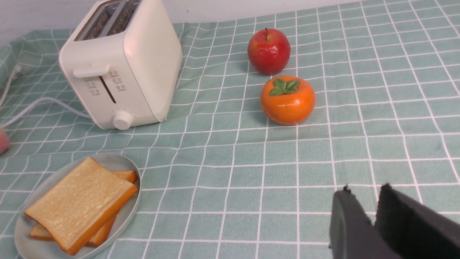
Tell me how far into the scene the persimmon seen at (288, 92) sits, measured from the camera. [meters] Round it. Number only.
0.49
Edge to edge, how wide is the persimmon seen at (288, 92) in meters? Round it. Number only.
0.08
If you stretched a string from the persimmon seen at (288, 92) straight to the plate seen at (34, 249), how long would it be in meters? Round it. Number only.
0.42
